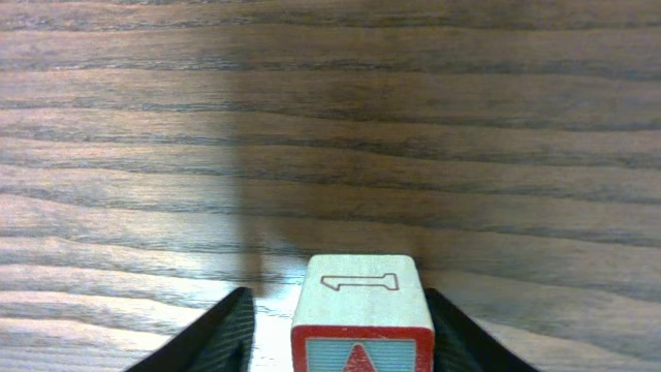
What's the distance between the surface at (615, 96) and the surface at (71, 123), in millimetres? 138
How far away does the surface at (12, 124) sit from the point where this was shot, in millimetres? 92
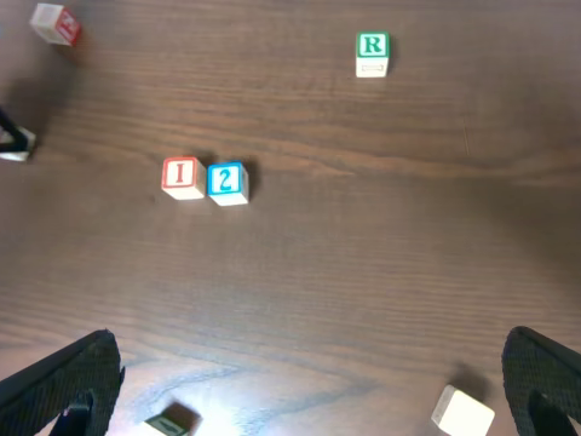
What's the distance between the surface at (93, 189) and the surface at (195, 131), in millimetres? 117
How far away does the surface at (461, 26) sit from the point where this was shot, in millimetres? 394
